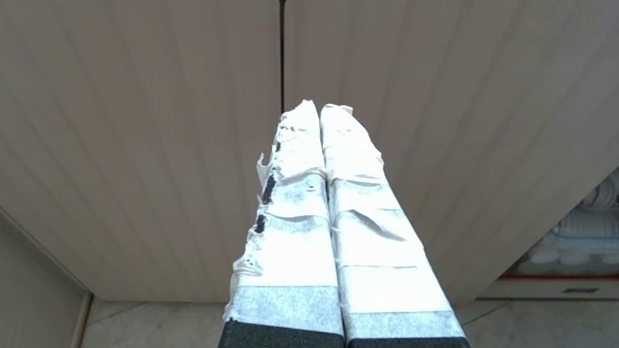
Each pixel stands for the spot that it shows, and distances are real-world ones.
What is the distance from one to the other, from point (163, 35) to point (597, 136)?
0.477 m

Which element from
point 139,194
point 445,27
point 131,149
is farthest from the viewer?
point 139,194

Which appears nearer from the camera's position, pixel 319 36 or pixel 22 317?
pixel 319 36

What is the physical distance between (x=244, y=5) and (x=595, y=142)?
1.411 feet

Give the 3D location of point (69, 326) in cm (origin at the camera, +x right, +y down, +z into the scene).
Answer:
(-52.1, 33.1, 100.6)

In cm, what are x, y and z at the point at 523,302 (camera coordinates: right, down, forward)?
(50.2, 30.3, 116.1)

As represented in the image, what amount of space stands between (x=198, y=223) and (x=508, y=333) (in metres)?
0.792

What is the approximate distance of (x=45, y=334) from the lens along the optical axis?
35.81 inches

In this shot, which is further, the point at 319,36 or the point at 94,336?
the point at 94,336

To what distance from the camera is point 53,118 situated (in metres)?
0.493

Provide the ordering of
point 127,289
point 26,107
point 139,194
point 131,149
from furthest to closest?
point 127,289
point 139,194
point 131,149
point 26,107

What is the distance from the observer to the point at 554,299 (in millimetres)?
1152

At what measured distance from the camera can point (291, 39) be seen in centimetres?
40.9

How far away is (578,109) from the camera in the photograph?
1.649ft

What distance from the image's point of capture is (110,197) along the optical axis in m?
0.646

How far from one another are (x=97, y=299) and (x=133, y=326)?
0.381ft

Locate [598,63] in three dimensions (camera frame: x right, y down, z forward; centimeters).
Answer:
(26.6, -10.3, 44.6)

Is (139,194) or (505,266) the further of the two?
(505,266)

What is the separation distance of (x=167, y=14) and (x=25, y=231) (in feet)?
1.812

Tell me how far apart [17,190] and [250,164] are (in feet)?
1.094

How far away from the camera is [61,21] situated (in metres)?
0.381

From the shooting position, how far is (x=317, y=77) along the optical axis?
0.452 metres

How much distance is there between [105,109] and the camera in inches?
18.94
